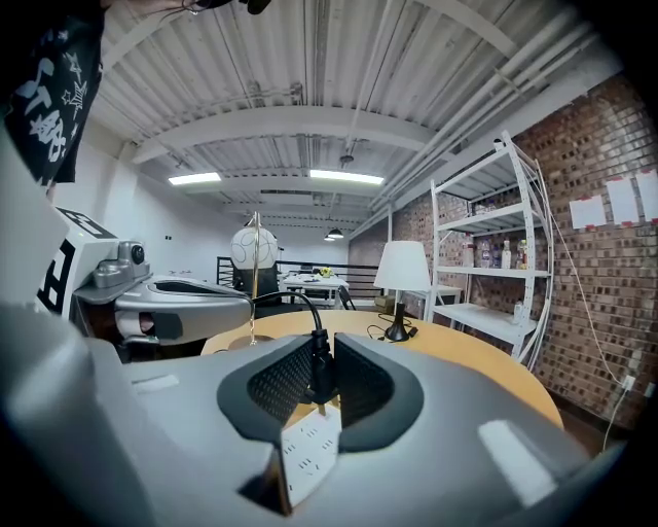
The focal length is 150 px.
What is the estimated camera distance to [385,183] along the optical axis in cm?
288.3

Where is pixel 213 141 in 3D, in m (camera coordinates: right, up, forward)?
(-1.784, 1.819, 1.711)

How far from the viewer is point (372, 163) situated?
237.1 cm

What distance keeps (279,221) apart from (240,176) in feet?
6.396

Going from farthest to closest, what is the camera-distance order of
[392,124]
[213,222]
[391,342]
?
[213,222]
[392,124]
[391,342]

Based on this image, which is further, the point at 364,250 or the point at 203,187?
the point at 364,250

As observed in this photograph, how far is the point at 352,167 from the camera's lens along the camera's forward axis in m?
2.563

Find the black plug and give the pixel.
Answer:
(319,376)

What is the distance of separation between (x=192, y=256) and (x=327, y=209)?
13.062 ft

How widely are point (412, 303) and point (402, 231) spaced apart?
53.83 inches

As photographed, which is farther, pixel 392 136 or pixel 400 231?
pixel 400 231

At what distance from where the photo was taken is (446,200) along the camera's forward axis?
169.6 centimetres

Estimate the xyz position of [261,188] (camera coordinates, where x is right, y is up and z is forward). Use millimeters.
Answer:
(-1399, 1465, 2921)

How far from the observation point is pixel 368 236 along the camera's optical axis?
467.8cm

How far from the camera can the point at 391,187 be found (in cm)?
266.4

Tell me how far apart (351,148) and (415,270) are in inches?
92.93

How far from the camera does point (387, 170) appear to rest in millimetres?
2525

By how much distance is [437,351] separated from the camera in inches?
15.20
